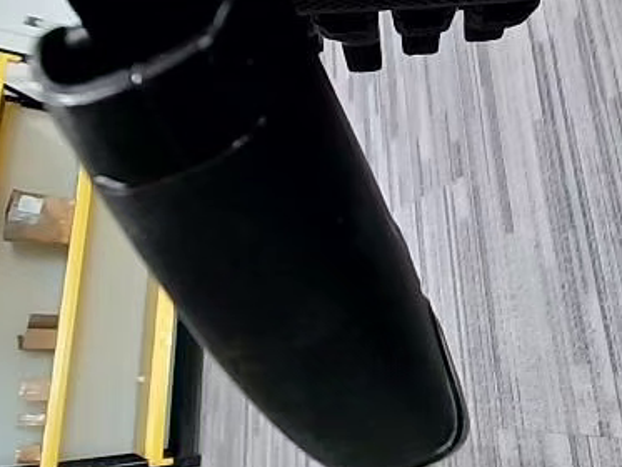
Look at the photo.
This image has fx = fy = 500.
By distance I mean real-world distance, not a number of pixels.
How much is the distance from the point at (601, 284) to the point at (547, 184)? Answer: The estimated distance from the point at (547, 184) to the point at (601, 284) is 18.6cm.
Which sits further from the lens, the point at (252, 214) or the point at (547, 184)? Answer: Measured from the camera, the farther of the point at (547, 184) and the point at (252, 214) is the point at (547, 184).
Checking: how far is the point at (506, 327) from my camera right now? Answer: Judging by eye, the point at (506, 327) is 86.6cm from the camera.
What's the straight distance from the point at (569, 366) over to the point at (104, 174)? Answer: Taking depth into account, the point at (569, 366) and the point at (104, 174) are 82.2cm apart.
